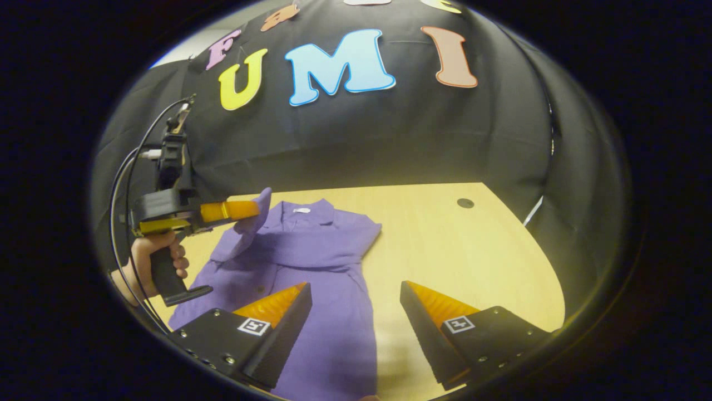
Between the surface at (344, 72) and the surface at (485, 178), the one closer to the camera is the surface at (344, 72).
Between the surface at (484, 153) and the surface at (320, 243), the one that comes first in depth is the surface at (320, 243).
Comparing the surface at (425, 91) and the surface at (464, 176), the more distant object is the surface at (464, 176).
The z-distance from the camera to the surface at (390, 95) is 423 mm.
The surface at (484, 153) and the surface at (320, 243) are 619 mm apart.
